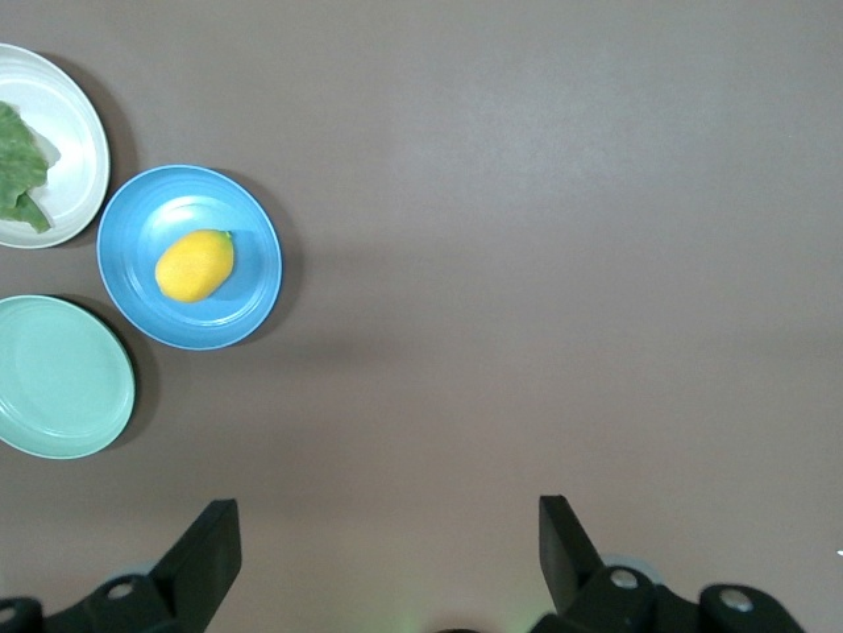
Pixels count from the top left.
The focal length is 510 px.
After setting the jaws for the blue plate at [171, 201] and then reaching for the lemon, is the jaw gap too wide or too narrow?
Too wide.
Placing ten identical items end to end, which would make the longer row: ten of the lemon or the blue plate at [171, 201]?
The blue plate.
Which way should the blue plate at [171, 201] be pushed to move it toward the middle of the photo, right or left?
Right.
